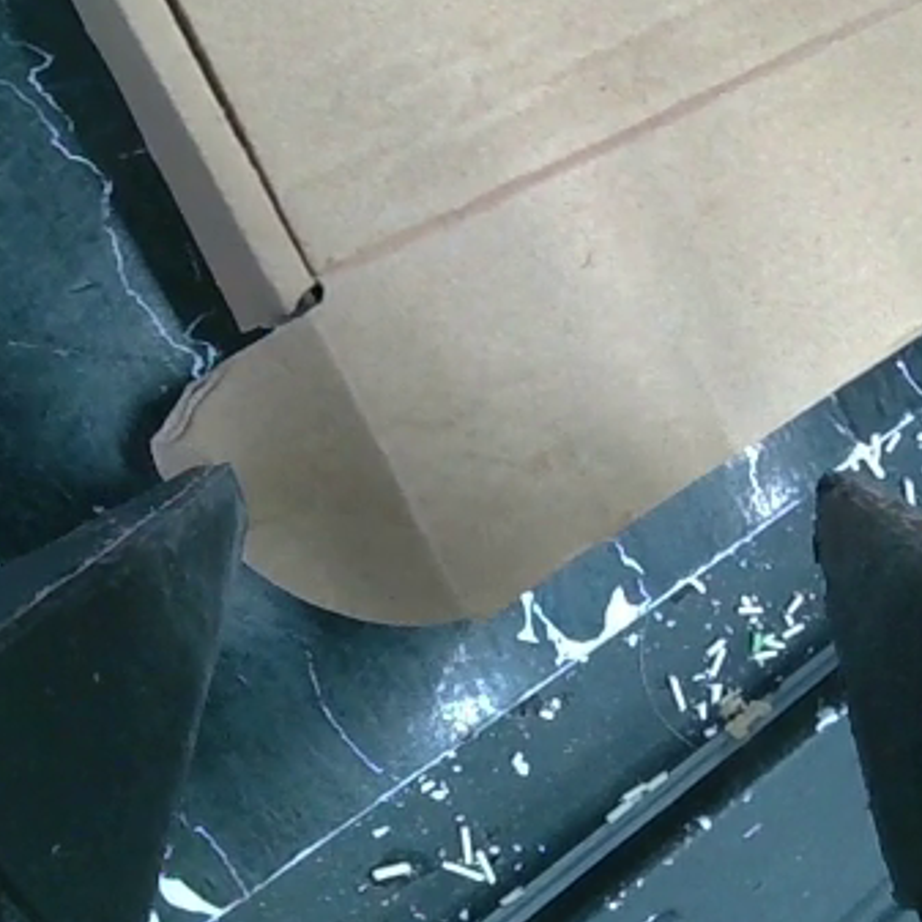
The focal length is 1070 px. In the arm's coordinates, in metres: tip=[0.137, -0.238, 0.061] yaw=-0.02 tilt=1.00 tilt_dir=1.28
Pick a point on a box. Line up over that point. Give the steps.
Box: pixel (575, 36)
Going straight down, the gripper lands at: (520, 493)
Offset right in the picture: about 0.007 m
Offset up in the picture: about 0.066 m
Picture right, in the arm's axes = (cos(yaw), sin(yaw)) = (cos(-0.02), sin(-0.02)) = (1.000, -0.020)
Picture up, in the arm's axes = (-sin(yaw), cos(yaw)) = (0.020, 1.000)
Move = offset right * picture right + offset up * picture up = 0.007 * (1.000, -0.020) + 0.066 * (0.020, 1.000) = (0.008, 0.066) m
New position = tip + move = (0.137, -0.238) + (0.008, 0.066) = (0.145, -0.172) m
Distance to move = sqrt(0.008^2 + 0.066^2) = 0.066 m
Lined up before moving (within 0.02 m)? 0.066 >= 0.02, so no
